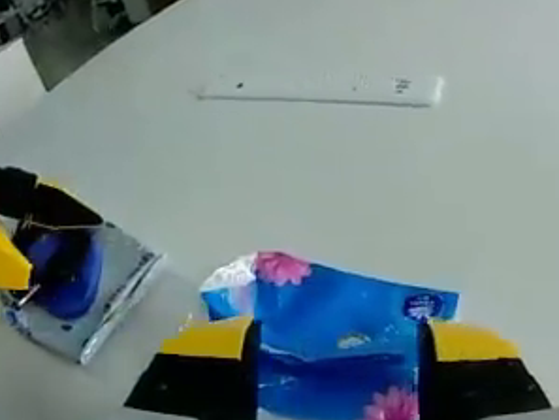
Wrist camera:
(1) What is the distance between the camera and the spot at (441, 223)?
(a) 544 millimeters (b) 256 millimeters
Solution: (b)
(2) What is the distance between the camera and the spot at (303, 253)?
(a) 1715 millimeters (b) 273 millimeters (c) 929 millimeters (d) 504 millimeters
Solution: (b)
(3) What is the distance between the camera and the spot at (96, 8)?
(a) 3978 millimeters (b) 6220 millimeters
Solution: (a)
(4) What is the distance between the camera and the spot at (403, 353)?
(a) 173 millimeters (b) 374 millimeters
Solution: (a)
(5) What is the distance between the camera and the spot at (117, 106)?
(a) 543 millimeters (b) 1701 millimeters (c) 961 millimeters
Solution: (a)
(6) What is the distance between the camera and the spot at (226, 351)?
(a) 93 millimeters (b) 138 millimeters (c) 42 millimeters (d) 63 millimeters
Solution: (a)
